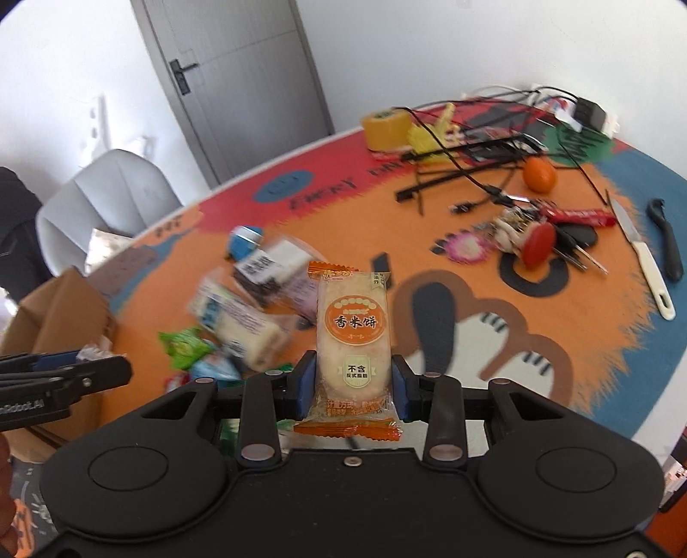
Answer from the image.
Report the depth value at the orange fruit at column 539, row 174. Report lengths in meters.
0.307 m
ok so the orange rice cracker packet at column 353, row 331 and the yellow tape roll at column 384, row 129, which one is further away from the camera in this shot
The yellow tape roll
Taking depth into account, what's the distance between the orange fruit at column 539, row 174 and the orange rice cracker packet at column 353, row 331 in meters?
0.306 m
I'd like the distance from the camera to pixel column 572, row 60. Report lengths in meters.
0.397 m
